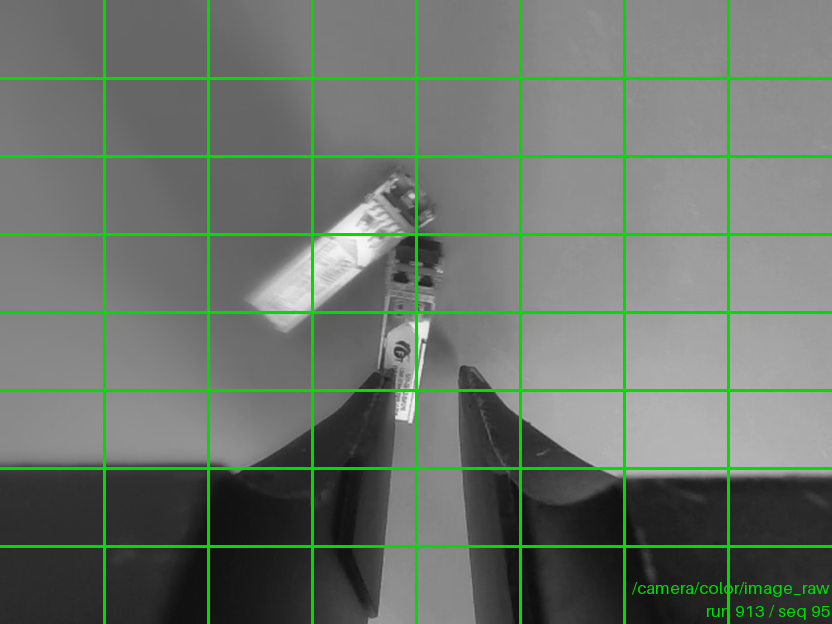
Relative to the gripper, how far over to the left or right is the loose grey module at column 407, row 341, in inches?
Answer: Left: 0.2 in
